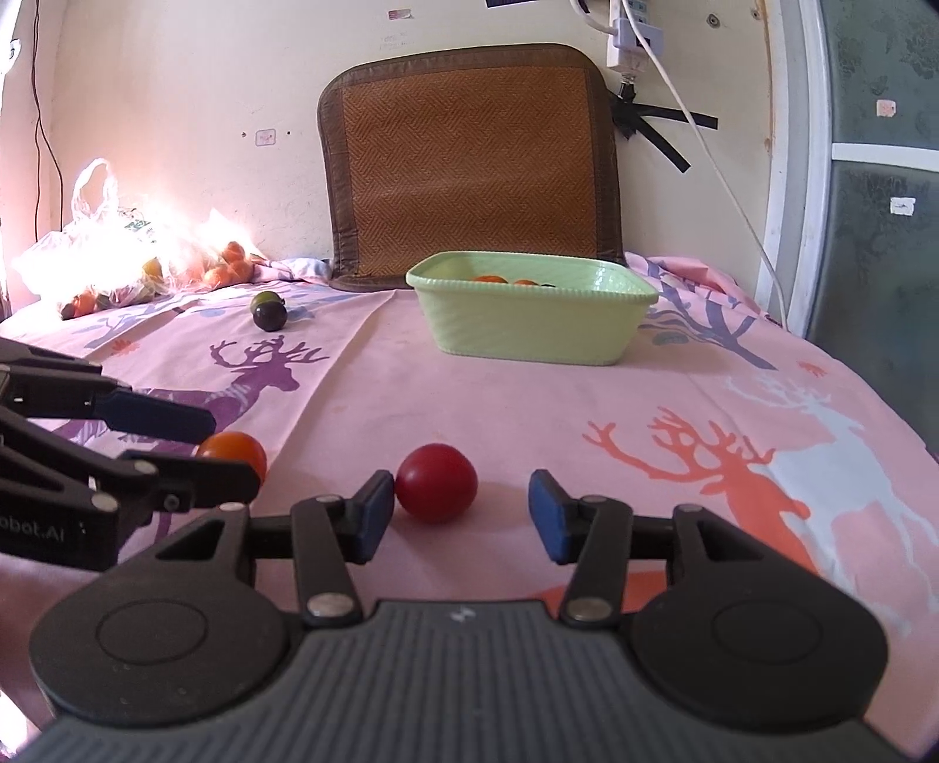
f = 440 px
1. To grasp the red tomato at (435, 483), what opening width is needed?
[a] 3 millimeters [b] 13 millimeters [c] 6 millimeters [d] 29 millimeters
[d]
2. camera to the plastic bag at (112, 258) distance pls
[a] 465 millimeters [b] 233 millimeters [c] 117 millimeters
[a]
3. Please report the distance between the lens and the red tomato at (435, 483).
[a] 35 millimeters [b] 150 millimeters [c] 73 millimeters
[b]
